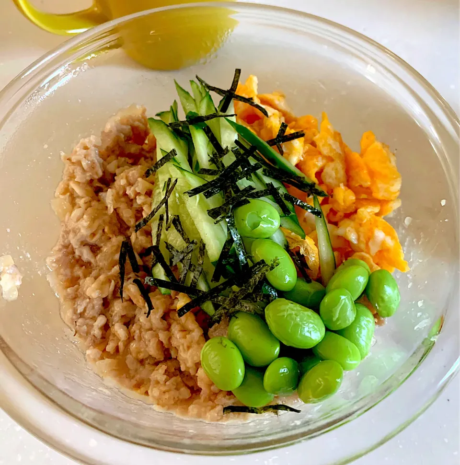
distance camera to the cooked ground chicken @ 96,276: 0.192 m
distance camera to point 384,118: 0.220 m
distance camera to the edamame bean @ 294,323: 0.164 m
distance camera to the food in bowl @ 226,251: 0.180 m
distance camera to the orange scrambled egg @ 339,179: 0.202 m
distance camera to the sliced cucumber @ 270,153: 0.197 m
